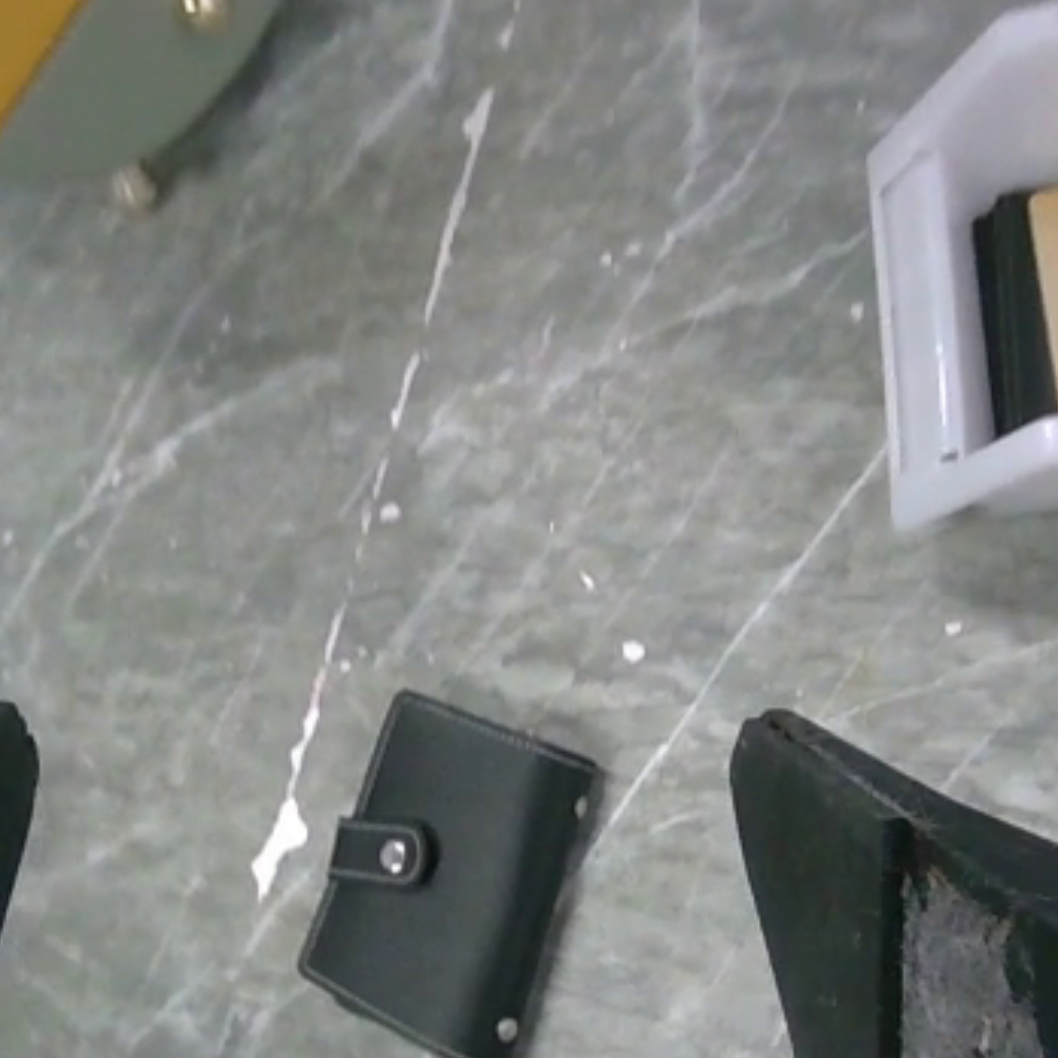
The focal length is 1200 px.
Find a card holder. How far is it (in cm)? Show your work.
Position in the image: (475, 810)
Opposite edges: (393, 1029), (506, 727)
Size in the image = √((506 − 393)² + (1029 − 727)²) = 322 px
Actual size ≈ 10.3 cm
Depth = focal length × actual size / size in the image = 1200 × 10.3 / 322 = 38.4 cm
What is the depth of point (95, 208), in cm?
57.7
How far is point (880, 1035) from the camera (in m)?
0.103
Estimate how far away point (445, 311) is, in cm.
46.3
